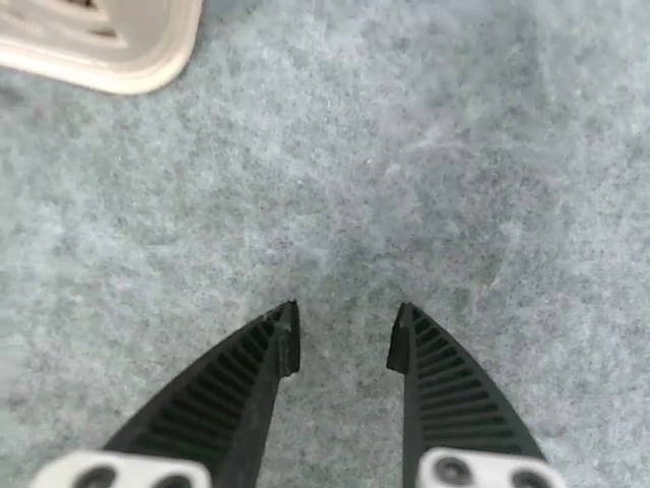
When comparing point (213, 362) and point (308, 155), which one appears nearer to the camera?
point (213, 362)

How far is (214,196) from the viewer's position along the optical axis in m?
0.129

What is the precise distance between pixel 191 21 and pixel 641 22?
0.143 metres

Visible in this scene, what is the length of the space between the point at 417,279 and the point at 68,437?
10.8 cm

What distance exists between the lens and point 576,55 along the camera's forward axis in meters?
0.145

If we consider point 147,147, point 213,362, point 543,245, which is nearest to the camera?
point 213,362

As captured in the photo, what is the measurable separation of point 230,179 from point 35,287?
0.058m

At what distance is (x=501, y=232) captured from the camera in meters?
0.145

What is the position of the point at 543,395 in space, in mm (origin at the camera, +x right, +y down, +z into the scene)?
(73, 51, 151)

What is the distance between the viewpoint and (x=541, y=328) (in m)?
0.150

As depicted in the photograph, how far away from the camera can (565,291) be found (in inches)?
5.92

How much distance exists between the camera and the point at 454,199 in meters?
0.141

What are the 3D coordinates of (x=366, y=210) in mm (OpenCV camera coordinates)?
(13, -8, 137)

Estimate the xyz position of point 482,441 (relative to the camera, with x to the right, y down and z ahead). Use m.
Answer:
(0.031, 0.039, 0.089)

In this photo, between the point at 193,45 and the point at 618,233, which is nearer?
the point at 193,45

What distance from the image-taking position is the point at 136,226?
12.6cm

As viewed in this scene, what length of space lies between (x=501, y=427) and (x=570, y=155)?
96mm

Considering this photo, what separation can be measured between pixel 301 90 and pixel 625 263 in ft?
0.394

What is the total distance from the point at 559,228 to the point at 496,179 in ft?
0.089

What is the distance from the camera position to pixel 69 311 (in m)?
0.124

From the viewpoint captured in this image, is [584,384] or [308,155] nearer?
[308,155]

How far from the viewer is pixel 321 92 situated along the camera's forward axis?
0.133 m

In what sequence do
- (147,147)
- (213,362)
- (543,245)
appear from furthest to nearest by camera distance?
(543,245) > (147,147) > (213,362)
